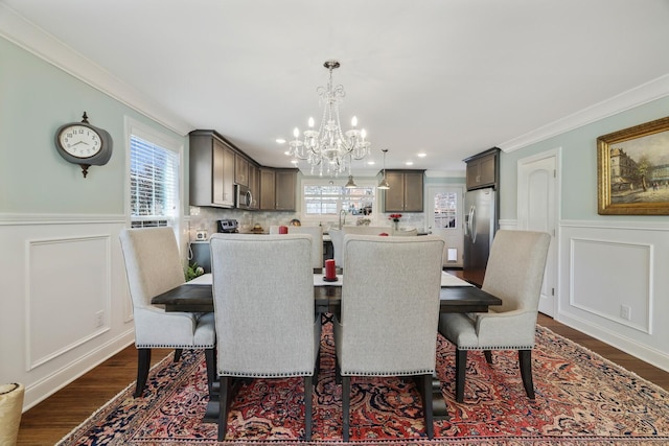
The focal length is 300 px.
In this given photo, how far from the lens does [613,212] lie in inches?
109

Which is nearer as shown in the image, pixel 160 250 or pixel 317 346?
pixel 317 346

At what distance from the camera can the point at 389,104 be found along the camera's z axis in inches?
112

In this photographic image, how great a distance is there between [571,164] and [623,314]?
1.57 m

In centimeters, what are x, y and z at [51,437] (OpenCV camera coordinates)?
(-150, 113, 157)

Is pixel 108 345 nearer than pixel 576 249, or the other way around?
pixel 108 345

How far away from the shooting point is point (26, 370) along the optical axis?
1804 mm

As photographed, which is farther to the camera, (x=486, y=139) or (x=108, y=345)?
(x=486, y=139)

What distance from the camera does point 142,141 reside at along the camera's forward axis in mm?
2936

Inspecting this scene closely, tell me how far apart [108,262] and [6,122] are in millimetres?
1165

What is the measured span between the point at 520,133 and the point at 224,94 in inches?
138

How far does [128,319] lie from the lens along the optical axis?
269 centimetres

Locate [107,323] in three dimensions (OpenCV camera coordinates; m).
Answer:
(-1.89, 0.83, 2.46)

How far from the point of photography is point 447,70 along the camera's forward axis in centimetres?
216

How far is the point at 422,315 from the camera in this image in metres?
1.49

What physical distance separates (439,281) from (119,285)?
2.65 metres

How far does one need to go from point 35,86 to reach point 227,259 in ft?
5.83

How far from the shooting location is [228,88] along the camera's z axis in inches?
98.1

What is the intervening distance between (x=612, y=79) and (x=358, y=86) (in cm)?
198

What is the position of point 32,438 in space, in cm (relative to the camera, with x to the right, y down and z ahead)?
(-158, 113, 155)

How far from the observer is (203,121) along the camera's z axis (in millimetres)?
3395

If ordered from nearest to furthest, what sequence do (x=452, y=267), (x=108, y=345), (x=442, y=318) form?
(x=442, y=318), (x=108, y=345), (x=452, y=267)

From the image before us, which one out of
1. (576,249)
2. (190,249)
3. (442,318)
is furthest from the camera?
(190,249)
